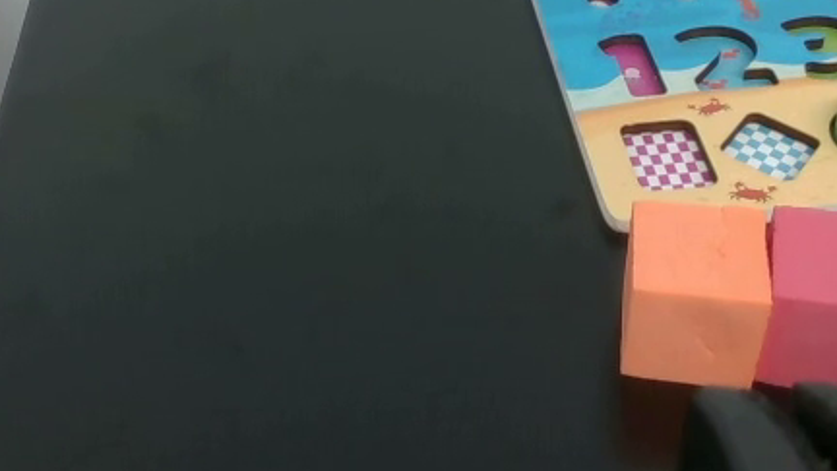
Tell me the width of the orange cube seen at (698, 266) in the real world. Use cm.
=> 3.8 centimetres
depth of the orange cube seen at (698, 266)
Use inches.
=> 12.9 inches
